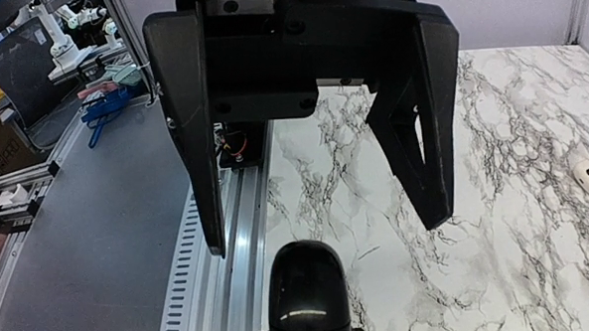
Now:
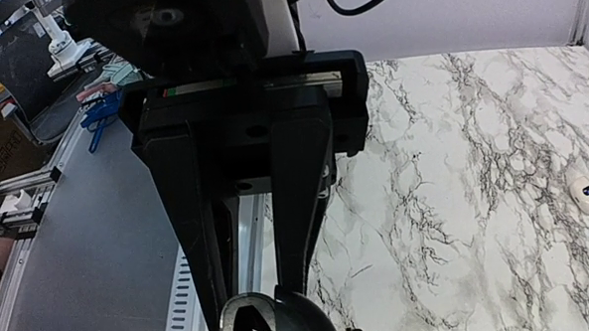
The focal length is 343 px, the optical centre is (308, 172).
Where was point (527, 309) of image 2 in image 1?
[541, 287]
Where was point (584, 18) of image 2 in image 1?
[578, 20]
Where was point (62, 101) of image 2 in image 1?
[60, 109]
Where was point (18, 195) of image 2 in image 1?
[14, 190]
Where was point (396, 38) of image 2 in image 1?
hidden
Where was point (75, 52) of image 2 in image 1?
[77, 56]
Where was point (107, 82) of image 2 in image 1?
[109, 81]
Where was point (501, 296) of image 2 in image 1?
[512, 275]
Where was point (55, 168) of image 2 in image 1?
[53, 162]
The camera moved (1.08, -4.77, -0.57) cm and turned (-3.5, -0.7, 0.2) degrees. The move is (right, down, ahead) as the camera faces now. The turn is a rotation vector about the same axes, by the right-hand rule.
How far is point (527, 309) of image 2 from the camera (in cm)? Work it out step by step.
Match in image 1: (541, 287)
Lens distortion: too large to triangulate
Estimated depth ≈ 30.5 cm
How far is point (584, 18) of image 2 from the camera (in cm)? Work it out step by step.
Match in image 1: (578, 20)
Lens distortion: too large to triangulate
Estimated depth ≈ 56.8 cm
